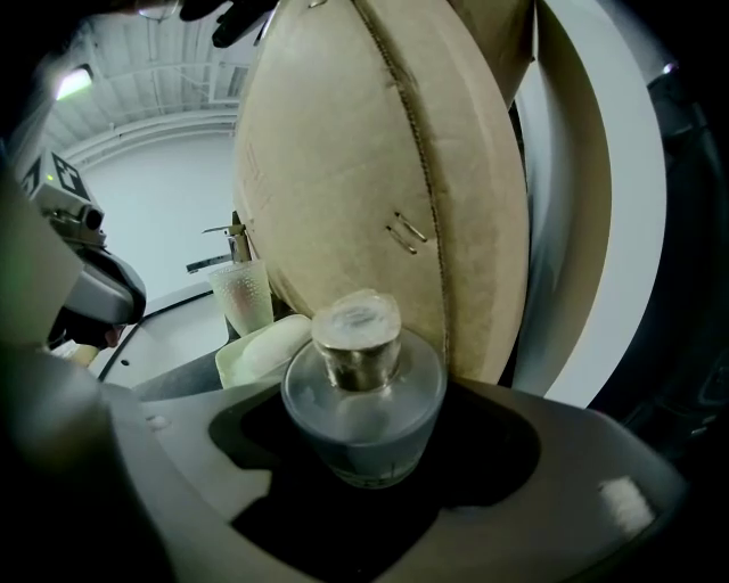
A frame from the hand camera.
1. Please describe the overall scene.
A wide-angle wrist or gripper camera shows a clear glass bottle with a metallic collar directly in front of the gripper. Behind it are a tall cardboard panel, a pale soap dish, a textured translucent cup, and a faucet beside a white basin. A white wall and a ceiling with a bright light are visible in the background.
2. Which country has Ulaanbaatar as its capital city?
Mongolia
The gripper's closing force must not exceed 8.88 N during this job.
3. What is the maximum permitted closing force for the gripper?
8.88 N
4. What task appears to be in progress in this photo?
A gripper appears to be handling a small glass bottle near a mock washroom counter.
5. How much distance separates the camera from the cardboard wall @ <365, 172>?
2.3 inches
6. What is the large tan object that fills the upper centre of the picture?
It is a cardboard panel with a vertical seam and metal staples.
